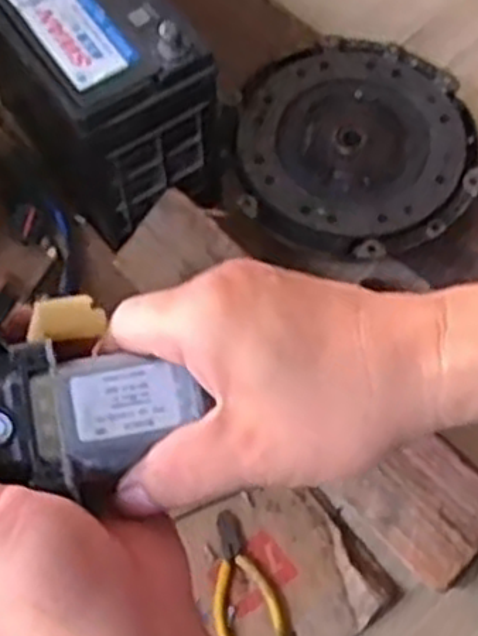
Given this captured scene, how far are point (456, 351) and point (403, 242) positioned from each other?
1.904ft

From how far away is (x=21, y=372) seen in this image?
32.8 cm

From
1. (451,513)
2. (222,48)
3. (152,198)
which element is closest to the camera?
(451,513)

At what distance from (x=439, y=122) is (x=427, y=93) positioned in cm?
3.6

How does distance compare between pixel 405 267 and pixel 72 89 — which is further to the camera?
pixel 405 267

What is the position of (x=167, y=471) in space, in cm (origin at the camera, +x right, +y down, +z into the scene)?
(-2.4, 5.2, 31.7)

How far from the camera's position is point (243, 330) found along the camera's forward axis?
307mm

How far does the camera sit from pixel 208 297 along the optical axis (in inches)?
12.35

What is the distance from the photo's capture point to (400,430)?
0.997 feet

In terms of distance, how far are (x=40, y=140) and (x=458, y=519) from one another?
0.56m

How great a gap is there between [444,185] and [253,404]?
62.6 centimetres

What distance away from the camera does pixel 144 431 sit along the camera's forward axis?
0.32 meters

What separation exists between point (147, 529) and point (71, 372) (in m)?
0.06

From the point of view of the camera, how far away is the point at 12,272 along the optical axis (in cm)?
86.9

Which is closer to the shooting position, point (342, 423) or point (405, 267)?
point (342, 423)

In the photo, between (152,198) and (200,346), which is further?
(152,198)

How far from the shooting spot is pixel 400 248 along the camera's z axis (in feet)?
2.85

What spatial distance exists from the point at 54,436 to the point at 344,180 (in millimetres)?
622

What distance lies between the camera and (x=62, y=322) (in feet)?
1.13

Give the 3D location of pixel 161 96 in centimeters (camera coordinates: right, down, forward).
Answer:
(-6.1, -17.4, 75.6)

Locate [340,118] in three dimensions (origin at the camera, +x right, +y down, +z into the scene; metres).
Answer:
(0.098, -0.193, 0.923)

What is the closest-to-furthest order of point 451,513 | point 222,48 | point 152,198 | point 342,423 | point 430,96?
point 342,423 → point 451,513 → point 152,198 → point 430,96 → point 222,48

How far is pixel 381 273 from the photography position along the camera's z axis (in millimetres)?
880
